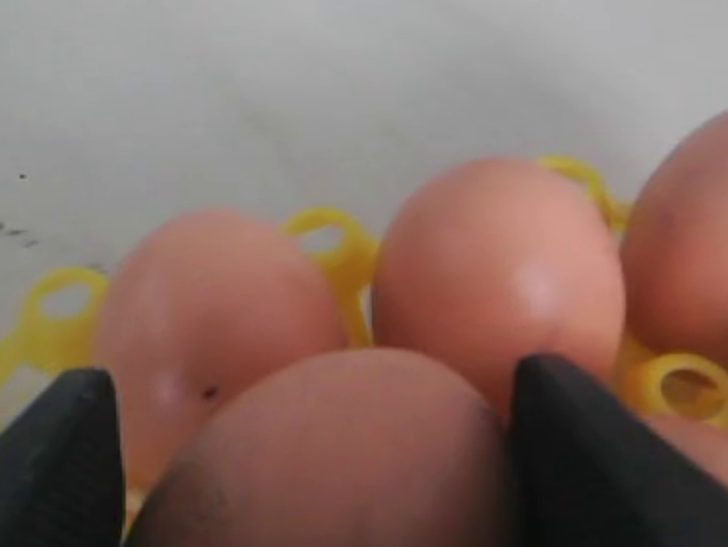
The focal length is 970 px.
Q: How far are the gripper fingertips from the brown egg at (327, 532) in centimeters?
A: Around 2.6 centimeters to the brown egg at (327, 532).
